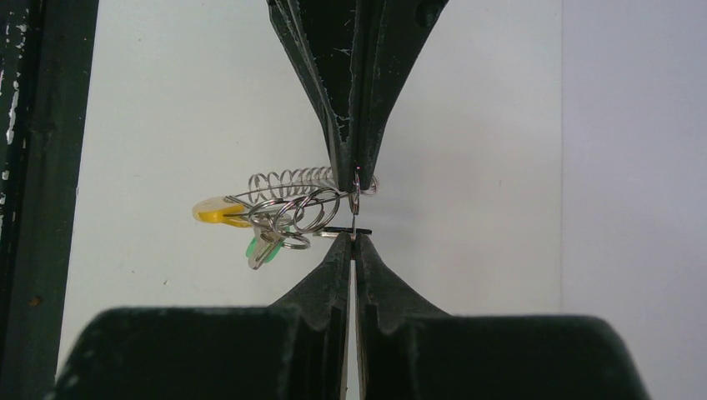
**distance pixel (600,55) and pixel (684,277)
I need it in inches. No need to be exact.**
15

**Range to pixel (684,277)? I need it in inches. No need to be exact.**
20

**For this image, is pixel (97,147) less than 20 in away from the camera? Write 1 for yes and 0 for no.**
1

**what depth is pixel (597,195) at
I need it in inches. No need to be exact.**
24

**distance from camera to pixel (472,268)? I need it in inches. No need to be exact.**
20

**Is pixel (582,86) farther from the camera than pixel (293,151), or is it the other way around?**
pixel (582,86)

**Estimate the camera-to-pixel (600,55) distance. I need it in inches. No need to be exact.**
24

